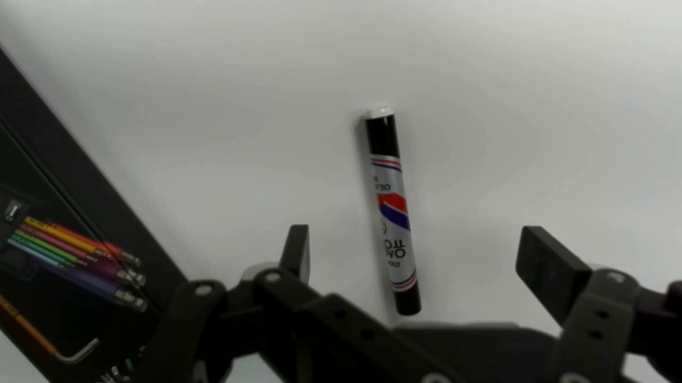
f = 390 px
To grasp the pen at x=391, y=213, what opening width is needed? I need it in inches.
0.6 in.
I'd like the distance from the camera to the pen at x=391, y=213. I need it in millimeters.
210 mm.
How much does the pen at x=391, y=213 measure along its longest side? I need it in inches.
4.7 in.
